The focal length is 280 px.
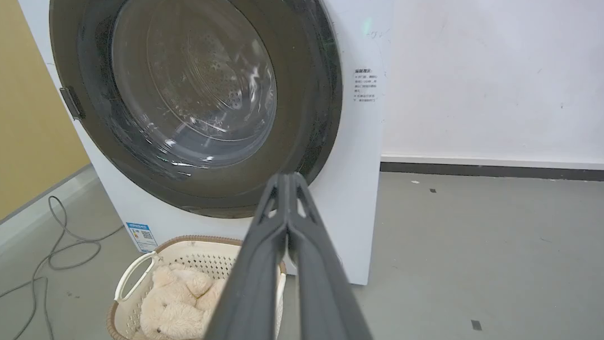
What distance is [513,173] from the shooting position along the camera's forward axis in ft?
3.172

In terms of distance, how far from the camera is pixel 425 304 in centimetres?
62.2

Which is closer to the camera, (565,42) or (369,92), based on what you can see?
(369,92)

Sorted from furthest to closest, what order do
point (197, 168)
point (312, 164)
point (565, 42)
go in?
point (565, 42), point (197, 168), point (312, 164)

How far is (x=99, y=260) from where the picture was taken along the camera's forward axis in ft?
2.508

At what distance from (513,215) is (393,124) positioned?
1.455ft

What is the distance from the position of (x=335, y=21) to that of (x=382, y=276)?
0.586 meters

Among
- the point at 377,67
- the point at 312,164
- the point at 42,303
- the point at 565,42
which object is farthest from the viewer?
the point at 565,42

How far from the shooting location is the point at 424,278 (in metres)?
0.679

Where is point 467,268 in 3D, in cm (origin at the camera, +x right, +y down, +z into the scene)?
(40.8, 24.3, 69.7)

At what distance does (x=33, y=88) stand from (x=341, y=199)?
3.792 feet

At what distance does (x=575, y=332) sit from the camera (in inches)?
21.57

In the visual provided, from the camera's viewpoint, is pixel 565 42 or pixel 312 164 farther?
pixel 565 42

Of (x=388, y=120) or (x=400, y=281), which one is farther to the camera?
(x=388, y=120)

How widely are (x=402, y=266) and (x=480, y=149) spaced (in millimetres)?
517

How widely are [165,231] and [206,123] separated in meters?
0.318

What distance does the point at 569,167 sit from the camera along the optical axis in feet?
3.012

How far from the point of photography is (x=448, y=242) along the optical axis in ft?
2.521

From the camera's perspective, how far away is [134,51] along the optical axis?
1.505ft

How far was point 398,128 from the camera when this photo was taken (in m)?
0.954

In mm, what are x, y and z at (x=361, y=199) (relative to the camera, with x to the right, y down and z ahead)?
(108, 54, 504)

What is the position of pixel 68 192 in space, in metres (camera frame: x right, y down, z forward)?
(-0.963, 0.093, 1.041)

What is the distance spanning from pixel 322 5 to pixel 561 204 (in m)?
0.991
